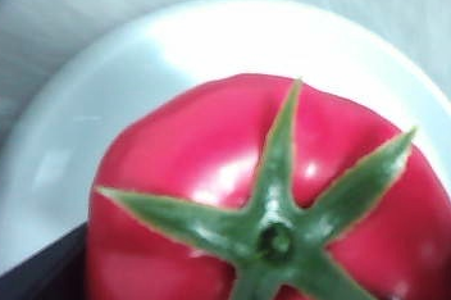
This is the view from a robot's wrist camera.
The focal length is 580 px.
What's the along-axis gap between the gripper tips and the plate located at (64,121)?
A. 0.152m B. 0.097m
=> B
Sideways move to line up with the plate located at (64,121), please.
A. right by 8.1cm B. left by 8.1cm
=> B
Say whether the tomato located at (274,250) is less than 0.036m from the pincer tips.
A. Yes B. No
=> A
